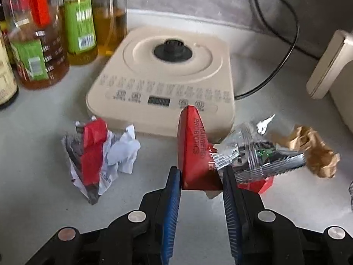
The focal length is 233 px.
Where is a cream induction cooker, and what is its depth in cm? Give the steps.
Pixel: (161, 77)
Endpoints: (99, 74), (233, 90)
Span in the image = √((233 − 99)² + (90 − 74)²) = 135 px
True span ≈ 17.1 cm
Depth = focal length × true span / span in the image = 233 × 17.1 / 135 = 29.5 cm
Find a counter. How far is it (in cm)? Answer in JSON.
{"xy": [22, 175], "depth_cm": 18.3}
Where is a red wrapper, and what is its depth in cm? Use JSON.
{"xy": [196, 154], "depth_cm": 12.2}
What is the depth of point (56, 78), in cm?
28.3
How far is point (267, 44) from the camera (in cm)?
40.0
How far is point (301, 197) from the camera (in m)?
0.220
